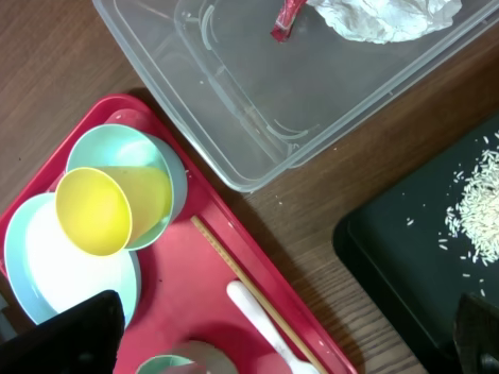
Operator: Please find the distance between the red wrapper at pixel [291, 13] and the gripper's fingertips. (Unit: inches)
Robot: 10.2
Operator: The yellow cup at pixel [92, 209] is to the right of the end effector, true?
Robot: no
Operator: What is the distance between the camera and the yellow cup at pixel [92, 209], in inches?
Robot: 11.6
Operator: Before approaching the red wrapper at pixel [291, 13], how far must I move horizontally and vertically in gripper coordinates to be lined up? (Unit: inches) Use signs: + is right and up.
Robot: 0.1, 3.2
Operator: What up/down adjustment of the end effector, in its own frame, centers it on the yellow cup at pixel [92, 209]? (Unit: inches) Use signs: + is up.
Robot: -2.9
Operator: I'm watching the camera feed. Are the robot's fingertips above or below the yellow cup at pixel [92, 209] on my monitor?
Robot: below
